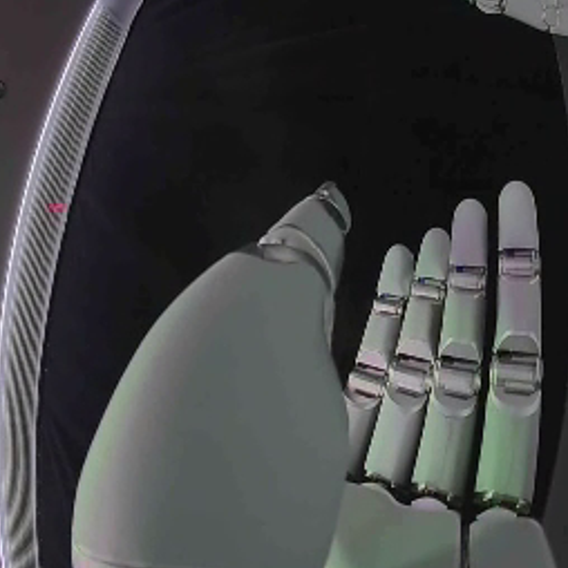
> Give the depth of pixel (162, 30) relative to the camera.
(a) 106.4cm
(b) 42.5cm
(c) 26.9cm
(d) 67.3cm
a
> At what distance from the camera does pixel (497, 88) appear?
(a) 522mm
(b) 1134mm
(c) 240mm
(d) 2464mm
a
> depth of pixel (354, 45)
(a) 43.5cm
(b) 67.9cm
b
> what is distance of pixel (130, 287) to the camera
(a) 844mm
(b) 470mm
a
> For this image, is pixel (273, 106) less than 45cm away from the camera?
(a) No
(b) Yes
a
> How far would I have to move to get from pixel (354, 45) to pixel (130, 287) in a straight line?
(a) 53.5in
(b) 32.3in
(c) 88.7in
b
